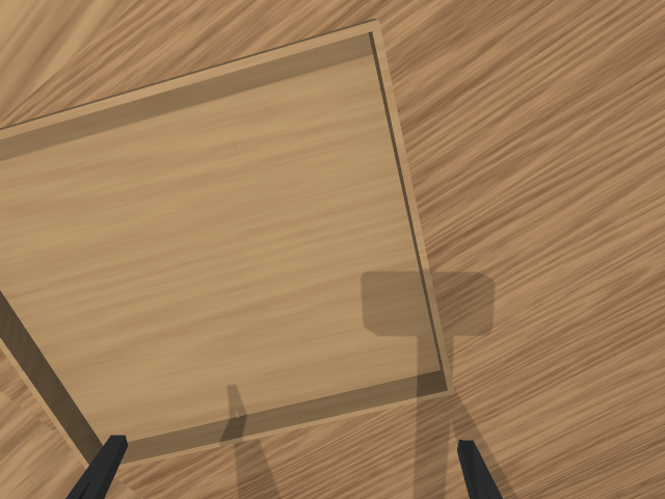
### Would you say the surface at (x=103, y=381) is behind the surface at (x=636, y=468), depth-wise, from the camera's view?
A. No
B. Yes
A. No

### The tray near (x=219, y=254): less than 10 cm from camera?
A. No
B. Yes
A. No

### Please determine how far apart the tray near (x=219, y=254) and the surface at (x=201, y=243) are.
0.9 cm

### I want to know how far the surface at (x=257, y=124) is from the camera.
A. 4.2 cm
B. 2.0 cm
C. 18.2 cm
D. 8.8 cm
C. 18.2 cm

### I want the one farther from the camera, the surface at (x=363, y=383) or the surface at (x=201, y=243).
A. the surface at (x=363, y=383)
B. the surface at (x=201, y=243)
A. the surface at (x=363, y=383)

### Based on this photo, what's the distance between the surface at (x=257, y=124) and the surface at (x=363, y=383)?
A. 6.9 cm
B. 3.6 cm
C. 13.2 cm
C. 13.2 cm

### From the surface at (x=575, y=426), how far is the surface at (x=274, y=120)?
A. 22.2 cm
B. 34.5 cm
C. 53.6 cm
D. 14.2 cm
A. 22.2 cm

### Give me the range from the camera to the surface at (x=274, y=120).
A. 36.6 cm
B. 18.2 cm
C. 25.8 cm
B. 18.2 cm

